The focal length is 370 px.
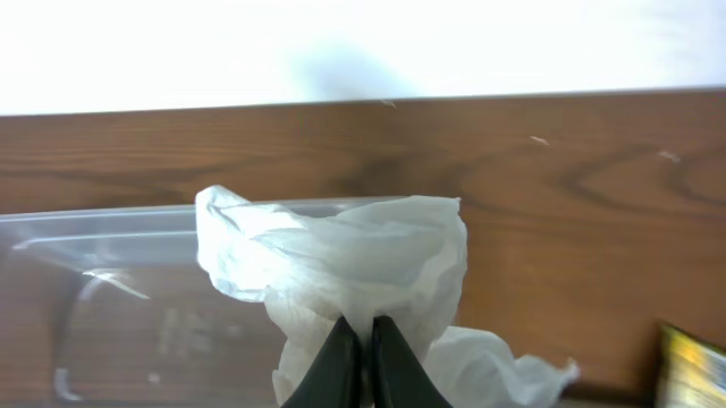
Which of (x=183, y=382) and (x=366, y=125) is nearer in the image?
(x=183, y=382)

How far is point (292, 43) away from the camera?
1.084 ft

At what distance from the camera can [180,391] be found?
283 mm

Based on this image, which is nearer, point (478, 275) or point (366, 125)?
point (478, 275)

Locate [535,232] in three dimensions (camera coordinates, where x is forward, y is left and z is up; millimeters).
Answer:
(320, -148, -24)

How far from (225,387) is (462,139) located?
301 mm

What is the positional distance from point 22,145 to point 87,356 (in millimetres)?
265

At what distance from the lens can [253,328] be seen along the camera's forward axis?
300 millimetres

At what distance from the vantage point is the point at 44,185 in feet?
1.243

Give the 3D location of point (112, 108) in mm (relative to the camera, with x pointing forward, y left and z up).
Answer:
(412, 286, 109)

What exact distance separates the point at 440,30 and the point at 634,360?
30.3cm

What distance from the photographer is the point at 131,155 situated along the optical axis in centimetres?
38.7

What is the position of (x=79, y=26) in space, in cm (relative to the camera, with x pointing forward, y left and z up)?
(31.7, 24.9, 15.5)

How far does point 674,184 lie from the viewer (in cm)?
33.0

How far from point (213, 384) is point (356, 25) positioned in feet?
1.030

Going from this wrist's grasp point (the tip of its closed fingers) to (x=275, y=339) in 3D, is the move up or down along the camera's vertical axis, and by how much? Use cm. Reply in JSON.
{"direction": "down", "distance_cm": 7.5}

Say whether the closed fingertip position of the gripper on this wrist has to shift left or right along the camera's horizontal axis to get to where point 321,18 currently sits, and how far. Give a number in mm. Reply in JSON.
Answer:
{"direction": "left", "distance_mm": 36}

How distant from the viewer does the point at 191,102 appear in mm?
401

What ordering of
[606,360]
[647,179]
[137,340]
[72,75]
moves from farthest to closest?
[72,75] → [647,179] → [137,340] → [606,360]

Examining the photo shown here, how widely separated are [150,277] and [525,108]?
1.295 feet

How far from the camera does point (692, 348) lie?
261 mm

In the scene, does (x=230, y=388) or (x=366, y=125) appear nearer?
(x=230, y=388)

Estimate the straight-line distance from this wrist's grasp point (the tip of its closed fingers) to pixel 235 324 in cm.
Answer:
24.2

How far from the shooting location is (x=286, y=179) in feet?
1.184

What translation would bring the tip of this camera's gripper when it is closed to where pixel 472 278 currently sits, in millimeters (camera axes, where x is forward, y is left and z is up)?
(212, -90, -28)

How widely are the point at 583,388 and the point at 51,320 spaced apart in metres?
0.435

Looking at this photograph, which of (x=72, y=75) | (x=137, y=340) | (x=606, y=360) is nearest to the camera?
(x=606, y=360)
